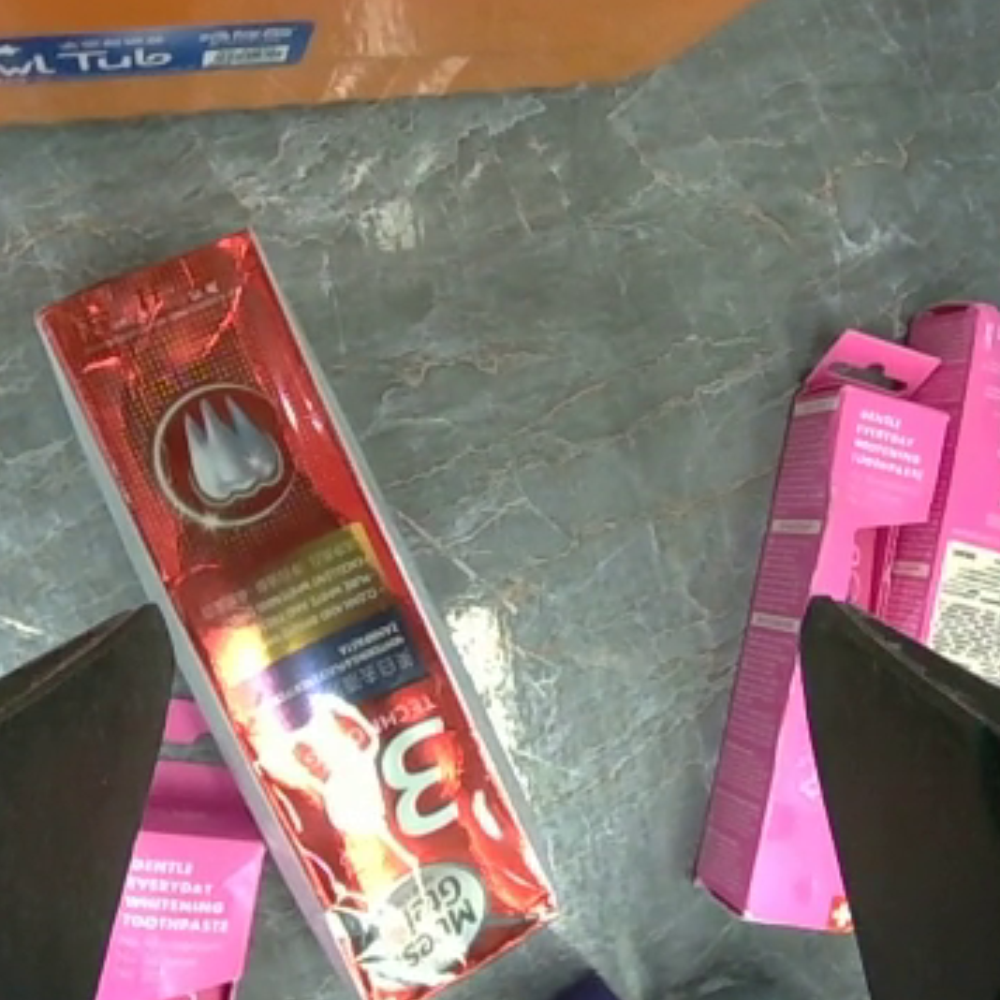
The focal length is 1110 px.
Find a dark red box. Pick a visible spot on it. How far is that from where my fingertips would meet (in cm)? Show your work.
Where the fingertips would meet: at (484, 634), depth ~ 14.9 cm
Dark red box: at (299, 616), depth ~ 27.4 cm
Forward = object depth - fingertip depth = 27.4 - 14.9 = 12.5 cm
Right of the fingertips ~ -4.7 cm
Down from the fingertips ~ 1.1 cm
Distance = sqrt(forward**2 + right**2 + down**2) = sqrt(12.5**2 + (-4.7)**2 + 1.1**2) = 13.4 cm
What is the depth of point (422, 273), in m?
0.32
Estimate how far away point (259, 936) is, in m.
0.30
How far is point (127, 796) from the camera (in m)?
0.13
